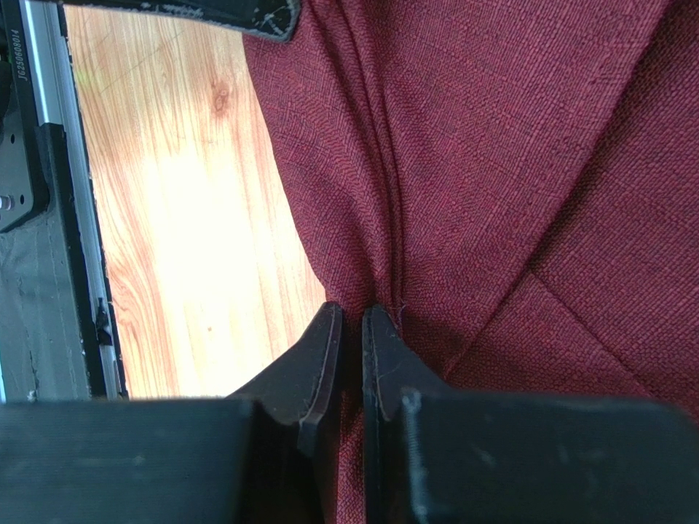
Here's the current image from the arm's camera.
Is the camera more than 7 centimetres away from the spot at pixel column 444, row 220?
yep
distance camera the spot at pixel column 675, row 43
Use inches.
~4.1 inches
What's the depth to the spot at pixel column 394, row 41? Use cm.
~14.5 centimetres
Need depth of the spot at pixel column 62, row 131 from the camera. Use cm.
~28.8 centimetres
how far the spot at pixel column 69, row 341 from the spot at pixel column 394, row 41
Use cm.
~26.4 centimetres
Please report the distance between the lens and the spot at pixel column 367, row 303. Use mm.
~141 millimetres
